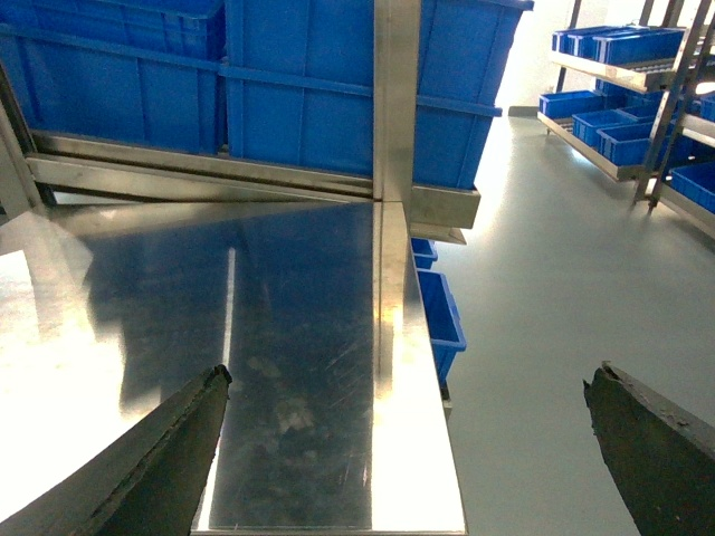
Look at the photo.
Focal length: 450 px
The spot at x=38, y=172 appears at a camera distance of 29in.
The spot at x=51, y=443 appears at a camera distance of 13in.
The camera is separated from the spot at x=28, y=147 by 29in.
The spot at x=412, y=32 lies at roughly 25in from the camera.
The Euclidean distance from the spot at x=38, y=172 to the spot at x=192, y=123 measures 10in.
